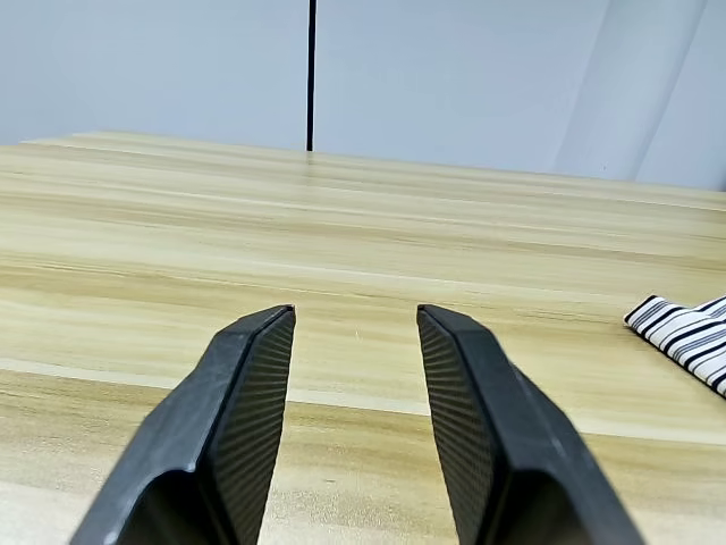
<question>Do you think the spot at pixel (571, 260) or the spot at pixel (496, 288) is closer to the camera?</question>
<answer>spot at pixel (496, 288)</answer>
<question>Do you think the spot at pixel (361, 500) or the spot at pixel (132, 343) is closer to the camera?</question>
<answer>spot at pixel (361, 500)</answer>
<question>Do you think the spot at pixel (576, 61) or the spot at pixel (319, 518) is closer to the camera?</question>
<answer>spot at pixel (319, 518)</answer>
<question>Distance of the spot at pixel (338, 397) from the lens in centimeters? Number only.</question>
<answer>18</answer>
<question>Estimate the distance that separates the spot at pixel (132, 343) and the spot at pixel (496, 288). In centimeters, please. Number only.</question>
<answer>27</answer>
